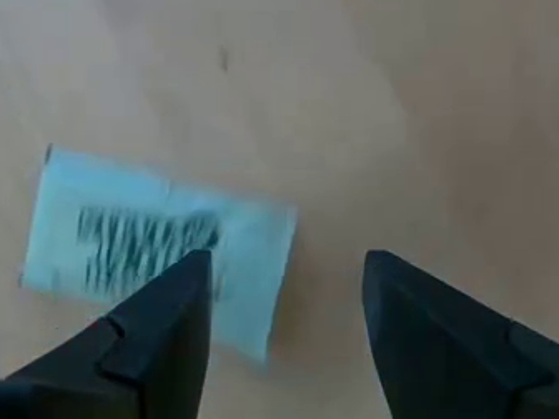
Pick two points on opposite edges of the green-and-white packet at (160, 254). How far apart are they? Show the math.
True size ≈ 6.2 cm
Edge pixels: (33, 222), (279, 285)
Size in pixels = √((279 - 33)² + (285 - 222)²) = 254 px
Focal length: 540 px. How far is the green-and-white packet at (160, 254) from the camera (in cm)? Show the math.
Depth = focal length · true size / size in pixels = 540 · 6.2 / 254 = 13.2 cm
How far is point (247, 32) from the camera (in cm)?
12.1
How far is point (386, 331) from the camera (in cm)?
8.9
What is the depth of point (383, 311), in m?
0.090
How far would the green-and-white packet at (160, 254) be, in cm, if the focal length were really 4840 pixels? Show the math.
Depth = focal length · true size / size in pixels = 4840 · 6.2 / 254 = 118.1 cm
